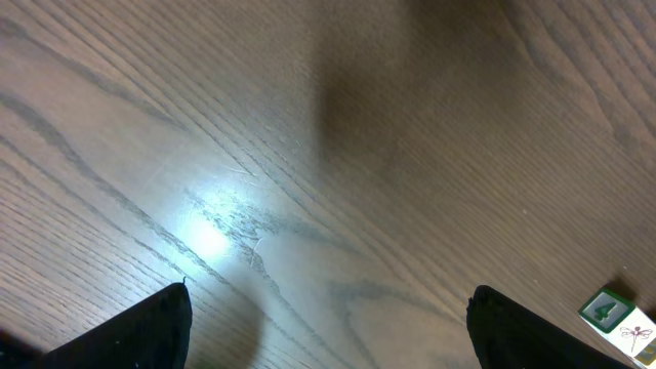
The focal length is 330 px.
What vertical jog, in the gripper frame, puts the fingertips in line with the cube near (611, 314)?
123 mm down.
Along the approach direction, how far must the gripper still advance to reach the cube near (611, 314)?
109 mm.
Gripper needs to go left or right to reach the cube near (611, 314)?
Right.
